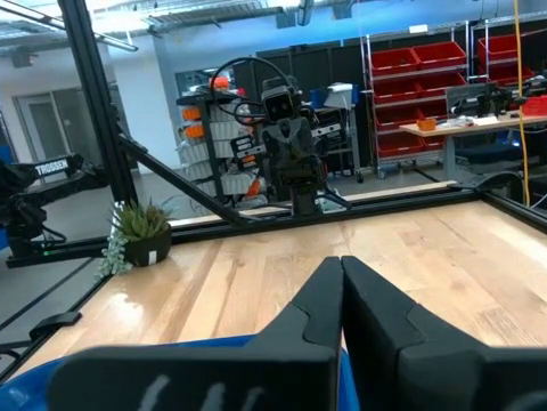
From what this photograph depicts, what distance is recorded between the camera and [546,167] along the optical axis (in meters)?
3.270

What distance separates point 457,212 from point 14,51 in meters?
5.960

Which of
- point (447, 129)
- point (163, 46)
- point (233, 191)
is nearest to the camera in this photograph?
point (447, 129)

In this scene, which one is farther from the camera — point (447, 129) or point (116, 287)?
point (447, 129)

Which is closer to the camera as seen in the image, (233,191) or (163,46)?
(233,191)

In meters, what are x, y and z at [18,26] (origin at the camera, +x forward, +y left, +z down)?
(4.886, 3.199, -2.249)

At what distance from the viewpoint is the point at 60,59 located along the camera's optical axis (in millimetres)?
5009

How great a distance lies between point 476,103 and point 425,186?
217.5cm

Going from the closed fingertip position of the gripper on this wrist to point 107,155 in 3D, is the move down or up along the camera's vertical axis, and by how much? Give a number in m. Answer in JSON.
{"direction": "up", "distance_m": 0.113}

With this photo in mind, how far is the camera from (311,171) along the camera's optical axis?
731 millimetres

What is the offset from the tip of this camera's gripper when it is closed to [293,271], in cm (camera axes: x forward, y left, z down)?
(45.5, -1.2, 8.1)

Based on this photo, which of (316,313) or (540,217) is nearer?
(316,313)

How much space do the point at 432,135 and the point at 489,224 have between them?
2.044 meters

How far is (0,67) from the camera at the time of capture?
4.987m

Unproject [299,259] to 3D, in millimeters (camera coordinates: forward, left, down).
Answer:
(601, -43, 89)

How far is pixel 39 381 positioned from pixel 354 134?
4.432 meters

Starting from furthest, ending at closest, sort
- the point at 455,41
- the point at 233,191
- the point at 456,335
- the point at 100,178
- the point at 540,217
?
the point at 455,41, the point at 233,191, the point at 100,178, the point at 540,217, the point at 456,335

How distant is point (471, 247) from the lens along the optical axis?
1.748 feet

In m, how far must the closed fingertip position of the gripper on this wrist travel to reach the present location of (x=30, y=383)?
0.417

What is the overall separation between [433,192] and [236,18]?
5092 mm

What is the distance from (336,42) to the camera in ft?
14.711

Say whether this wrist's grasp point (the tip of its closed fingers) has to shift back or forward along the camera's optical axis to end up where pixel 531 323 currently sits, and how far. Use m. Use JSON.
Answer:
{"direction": "forward", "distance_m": 0.242}

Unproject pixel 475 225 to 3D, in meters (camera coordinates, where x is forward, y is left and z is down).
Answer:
(0.610, -0.350, 0.035)

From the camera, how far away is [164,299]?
0.547 meters

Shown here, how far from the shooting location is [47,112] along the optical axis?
5125mm

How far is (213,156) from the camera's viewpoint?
276.9cm

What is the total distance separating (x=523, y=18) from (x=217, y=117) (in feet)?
13.244
